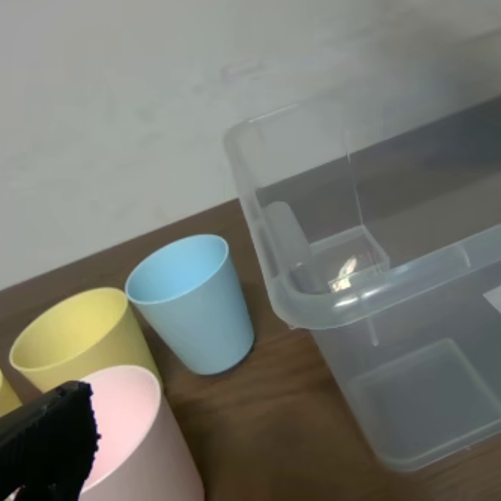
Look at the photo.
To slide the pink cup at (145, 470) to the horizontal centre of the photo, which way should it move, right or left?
Right
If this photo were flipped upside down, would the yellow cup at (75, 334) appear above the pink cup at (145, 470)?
No
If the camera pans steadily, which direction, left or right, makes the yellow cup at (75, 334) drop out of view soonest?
Right
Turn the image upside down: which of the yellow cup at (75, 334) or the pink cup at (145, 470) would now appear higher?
The pink cup
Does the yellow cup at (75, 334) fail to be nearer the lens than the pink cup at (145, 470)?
Yes
